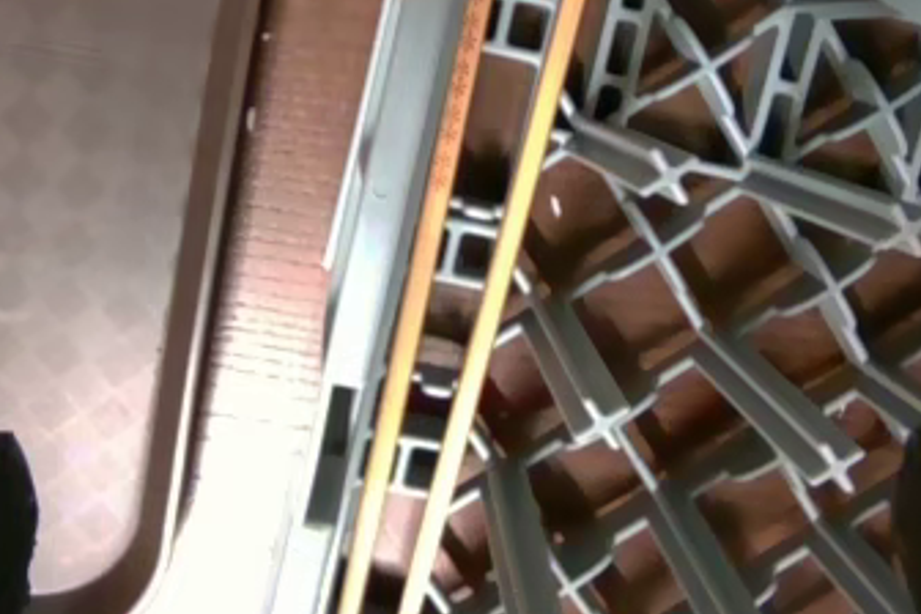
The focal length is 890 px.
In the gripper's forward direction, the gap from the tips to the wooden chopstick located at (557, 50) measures 166 mm.
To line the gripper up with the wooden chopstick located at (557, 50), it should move 30 mm to the right and 1 mm up.
